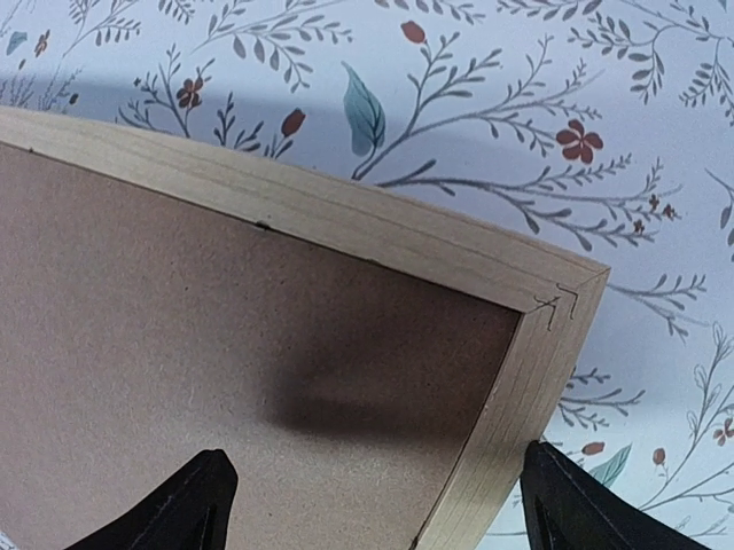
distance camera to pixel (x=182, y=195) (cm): 12
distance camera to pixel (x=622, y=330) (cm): 11
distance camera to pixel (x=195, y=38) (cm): 13
